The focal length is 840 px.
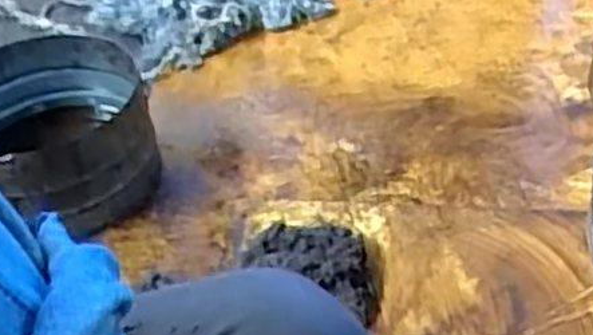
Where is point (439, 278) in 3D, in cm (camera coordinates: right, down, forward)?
(17.2, 13.3, 100.5)

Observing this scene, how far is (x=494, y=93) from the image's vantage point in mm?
1270

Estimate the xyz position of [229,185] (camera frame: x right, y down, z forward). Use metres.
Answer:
(-0.088, 0.024, 1.148)

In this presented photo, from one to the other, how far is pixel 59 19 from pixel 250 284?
1077 mm

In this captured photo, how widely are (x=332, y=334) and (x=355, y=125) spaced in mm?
791

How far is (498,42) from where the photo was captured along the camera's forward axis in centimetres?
133.9

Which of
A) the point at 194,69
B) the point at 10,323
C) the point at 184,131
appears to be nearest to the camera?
the point at 10,323

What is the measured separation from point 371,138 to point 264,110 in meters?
0.17

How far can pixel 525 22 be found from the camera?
1369 mm

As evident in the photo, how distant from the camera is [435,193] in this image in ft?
3.63

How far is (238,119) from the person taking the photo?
1.22 meters

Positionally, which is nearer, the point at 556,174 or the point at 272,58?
the point at 556,174

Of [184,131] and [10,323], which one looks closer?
[10,323]

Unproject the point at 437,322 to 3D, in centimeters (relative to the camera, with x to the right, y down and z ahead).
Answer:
(16.1, 17.7, 96.1)

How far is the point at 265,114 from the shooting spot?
48.44 inches

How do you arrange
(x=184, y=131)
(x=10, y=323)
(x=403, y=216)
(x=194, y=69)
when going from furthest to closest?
(x=194, y=69)
(x=184, y=131)
(x=403, y=216)
(x=10, y=323)

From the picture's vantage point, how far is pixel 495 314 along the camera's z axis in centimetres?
96.3

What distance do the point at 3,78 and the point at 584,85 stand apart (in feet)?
2.77

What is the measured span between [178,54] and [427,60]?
387mm

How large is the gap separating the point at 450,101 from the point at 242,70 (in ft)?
1.09

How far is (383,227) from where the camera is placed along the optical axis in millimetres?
1073

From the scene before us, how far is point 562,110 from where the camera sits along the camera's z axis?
123.1cm
